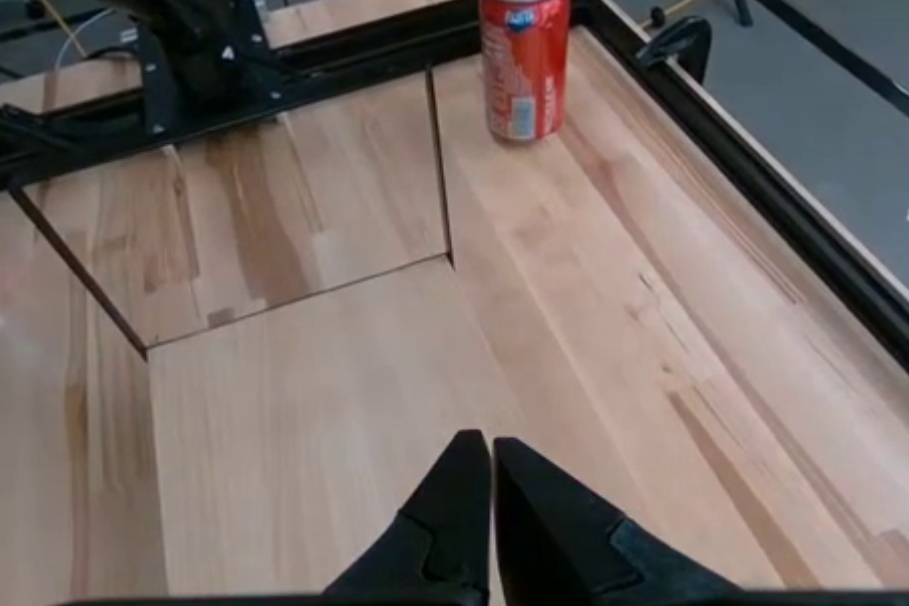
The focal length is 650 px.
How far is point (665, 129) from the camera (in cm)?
54.1
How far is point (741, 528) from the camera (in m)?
0.349
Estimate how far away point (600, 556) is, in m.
0.065
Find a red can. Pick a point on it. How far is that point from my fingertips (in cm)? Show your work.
Where the fingertips would meet: at (505, 457), depth ≈ 10.9 cm
Red can: at (516, 97), depth ≈ 50.4 cm
Ahead = object depth - fingertip depth = 50.4 - 10.9 = 39.5 cm
Right of the fingertips ≈ 4.7 cm
Down from the fingertips ≈ -21.2 cm
Total distance = sqrt(ahead^2 + right^2 + down^2) = sqrt(39.5^2 + 4.7^2 + (-21.2)^2) = 45.1 cm
